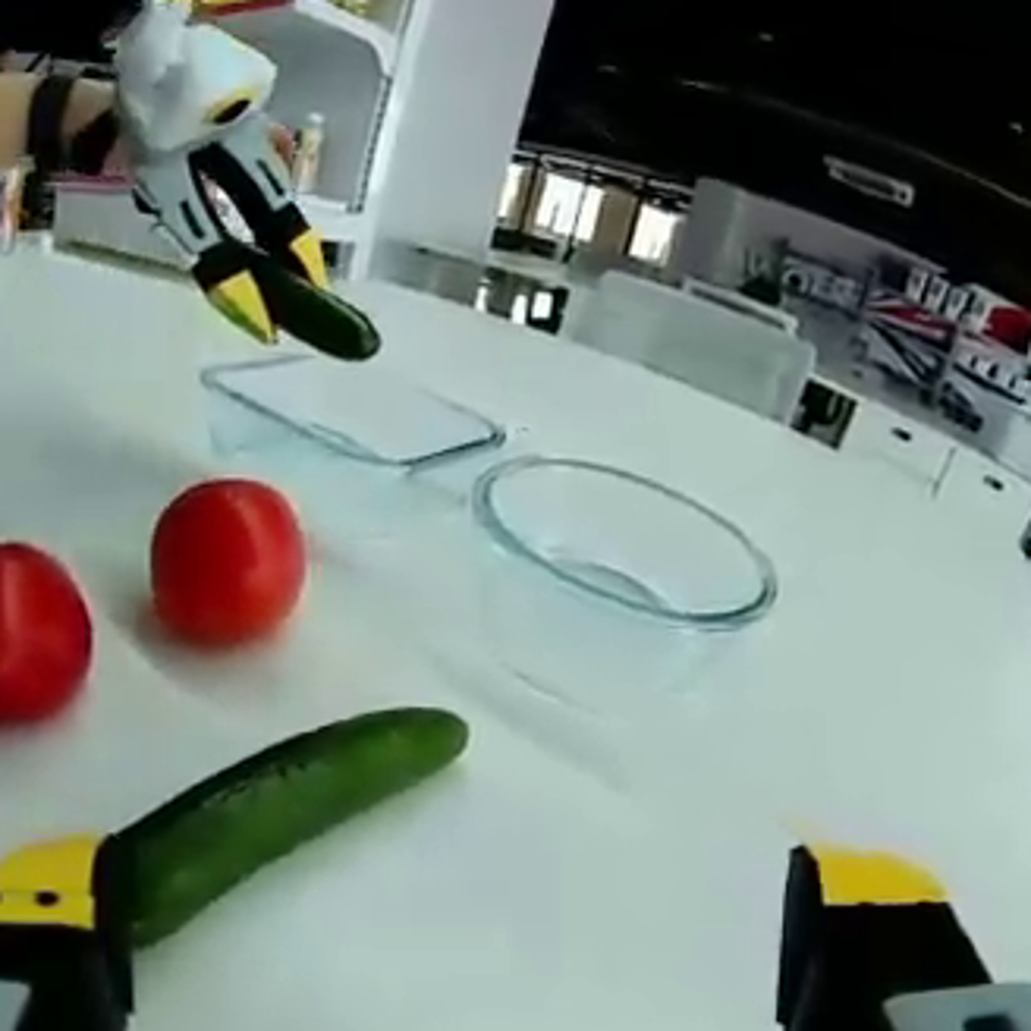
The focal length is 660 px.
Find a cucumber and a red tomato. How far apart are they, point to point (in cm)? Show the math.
Cucumber: pixel (212, 837), depth ≈ 17.0 cm
Red tomato: pixel (224, 539), depth ≈ 26.3 cm
Difference across the image ≈ 9.0 cm
Depth difference = 26.3 − 17.0 = 9.3 cm
Distance = √(difference across the image² + depth difference²) = √(9.0² + 9.3²) = 12.9 cm
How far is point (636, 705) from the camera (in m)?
0.314
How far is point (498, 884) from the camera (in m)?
0.209
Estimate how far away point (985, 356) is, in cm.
592.1
